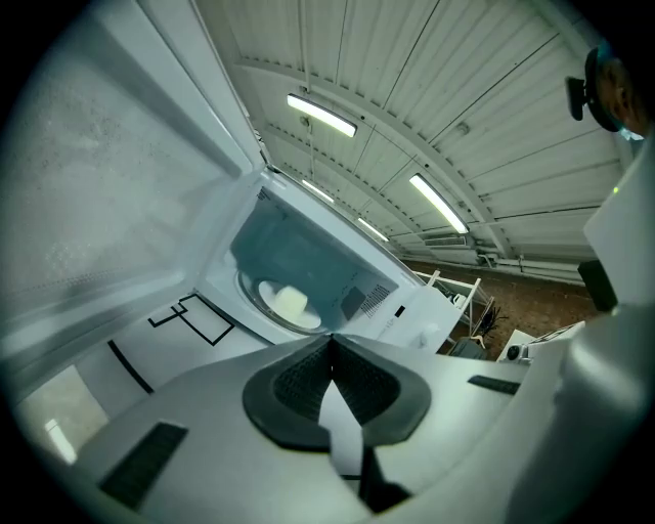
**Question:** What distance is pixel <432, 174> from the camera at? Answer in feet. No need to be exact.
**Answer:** Approximately 6 feet

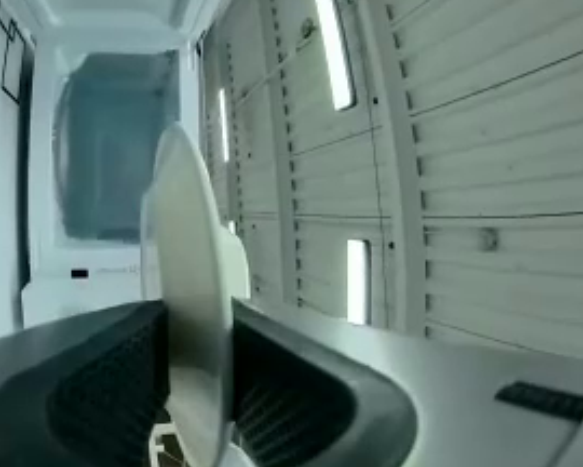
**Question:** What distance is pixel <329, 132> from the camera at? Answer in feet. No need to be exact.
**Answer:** Approximately 10 feet

